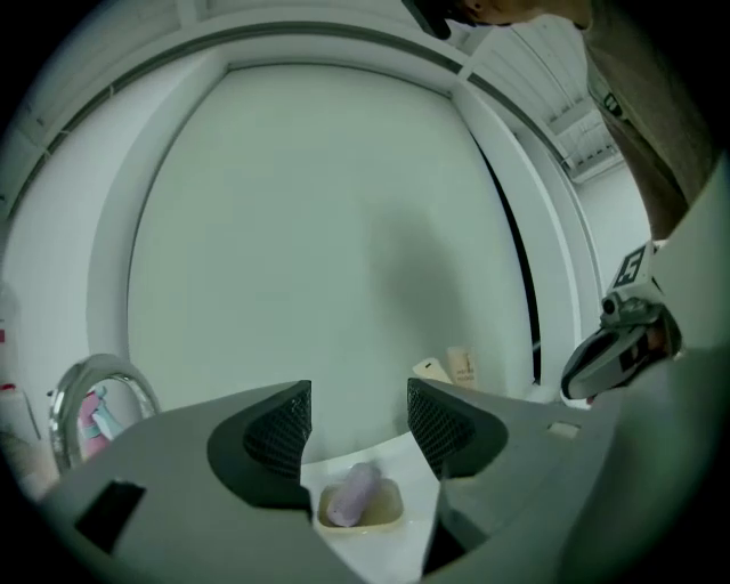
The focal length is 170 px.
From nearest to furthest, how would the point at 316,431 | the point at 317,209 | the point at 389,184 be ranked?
1. the point at 316,431
2. the point at 317,209
3. the point at 389,184

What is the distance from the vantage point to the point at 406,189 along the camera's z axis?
513mm

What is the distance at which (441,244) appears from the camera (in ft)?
1.68

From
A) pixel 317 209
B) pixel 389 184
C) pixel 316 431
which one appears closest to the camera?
pixel 316 431

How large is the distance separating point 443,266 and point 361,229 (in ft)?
0.89

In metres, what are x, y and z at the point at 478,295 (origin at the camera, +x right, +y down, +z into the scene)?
(0.382, 0.015, 0.521)

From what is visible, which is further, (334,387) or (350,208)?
(350,208)

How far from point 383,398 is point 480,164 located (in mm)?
1179

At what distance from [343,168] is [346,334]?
0.49 metres

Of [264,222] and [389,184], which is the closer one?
[264,222]

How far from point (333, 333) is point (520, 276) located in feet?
2.71

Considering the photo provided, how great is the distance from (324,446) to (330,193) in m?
0.66

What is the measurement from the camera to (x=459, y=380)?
0.25m

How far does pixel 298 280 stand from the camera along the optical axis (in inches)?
14.91

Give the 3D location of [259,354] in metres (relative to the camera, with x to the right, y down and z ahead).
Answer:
(-0.232, 0.137, 0.329)

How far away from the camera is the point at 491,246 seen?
0.59 meters

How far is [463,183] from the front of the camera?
61.9cm

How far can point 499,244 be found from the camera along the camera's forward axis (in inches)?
23.85

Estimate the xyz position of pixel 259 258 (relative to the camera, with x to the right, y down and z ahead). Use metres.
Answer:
(-0.247, -0.078, 0.360)

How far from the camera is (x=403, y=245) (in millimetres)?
469

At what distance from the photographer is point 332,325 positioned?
38.4 centimetres

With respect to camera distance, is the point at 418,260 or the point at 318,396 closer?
the point at 318,396

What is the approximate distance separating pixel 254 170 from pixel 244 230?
204 mm
